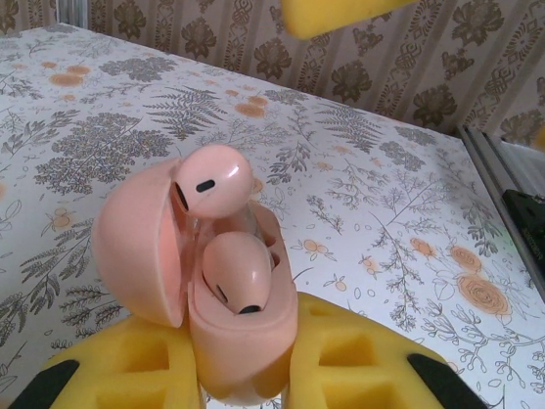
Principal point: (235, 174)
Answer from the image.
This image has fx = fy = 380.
> What are the coordinates, in centimeters, of the small pale-pink plastic earbud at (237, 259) in a camera-centered frame with axes x forward, y right, z down?
(6.7, 0.0, 1.5)
